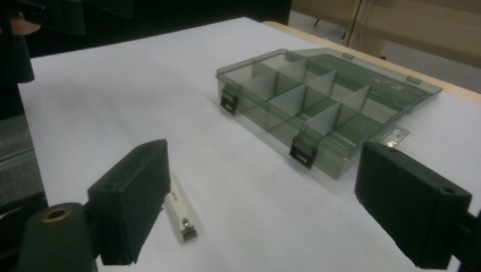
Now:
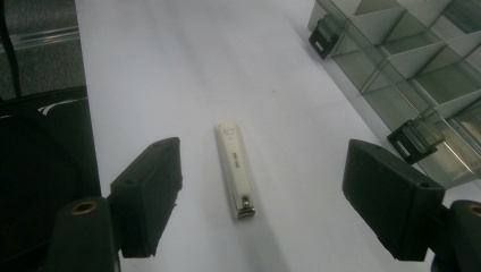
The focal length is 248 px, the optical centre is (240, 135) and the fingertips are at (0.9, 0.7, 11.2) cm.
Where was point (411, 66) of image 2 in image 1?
[292, 105]
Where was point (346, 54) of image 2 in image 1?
[250, 108]
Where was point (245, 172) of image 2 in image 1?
[183, 203]
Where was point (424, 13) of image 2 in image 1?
[293, 71]
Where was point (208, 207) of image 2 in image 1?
[158, 240]
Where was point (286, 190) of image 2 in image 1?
[221, 211]
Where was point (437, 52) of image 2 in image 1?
[305, 92]
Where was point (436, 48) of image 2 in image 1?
[301, 89]
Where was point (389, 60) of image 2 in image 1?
[271, 103]
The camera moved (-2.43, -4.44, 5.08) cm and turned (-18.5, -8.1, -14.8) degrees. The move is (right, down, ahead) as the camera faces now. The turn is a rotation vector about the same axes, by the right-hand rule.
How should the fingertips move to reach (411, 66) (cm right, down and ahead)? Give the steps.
Match in image 1: (292, 105)
Lens distortion: small
With the camera's turn undone = (292, 105) rotated by (18.5, 8.1, 14.8) degrees = (355, 37)
Shift in x = 355 - 411 = -56 px
Pixels from centre = 355 - 240 = 115 px
Depth = (focal length * move right - pixels from centre * move ahead) / shift = (248 * (-2.43) - 115 * 5.08) / (-56) = (-602.64 - 584.2) / (-56) = -1186.84 / (-56) = 21.2 cm
Right of the camera ≈ 14.8 cm
Down from the camera ≈ -6.0 cm
Offset = (right, down, depth) - fingertips = (14.8, -6.0, 21.2) - (0.9, 0.7, 11.2) = (13.9, -6.7, 10.0) cm
Would the fingertips close on that exact spot? no
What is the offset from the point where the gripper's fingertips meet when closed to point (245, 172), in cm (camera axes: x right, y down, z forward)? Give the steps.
Match in image 1: (183, 203)
Lens distortion: small
With the camera's turn undone = (183, 203) rotated by (18.5, 8.1, 14.8) degrees = (215, 110)
Shift in y = 110 - 172 = -62 px
Pixels from centre = 110 - 135 = -25 px
Depth = (focal length * move down - pixels from centre * move ahead) / shift = (248 * (-4.44) - (-25) * 5.08) / (-62) = (-1101.12 - (-127)) / (-62) = -974.12 / (-62) = 15.7 cm
Right of the camera = (x - centre x) * depth / focal length = (245 - 240) * 15.7 / 248 = 0.3 cm
Down from the camera = (y - centre y) * depth / focal length = (172 - 135) * 15.7 / 248 = 2.3 cm
Offset = (right, down, depth) - fingertips = (0.3, 2.3, 15.7) - (0.9, 0.7, 11.2) = (-0.6, 1.6, 4.5) cm
Would the fingertips close on that exact spot? no
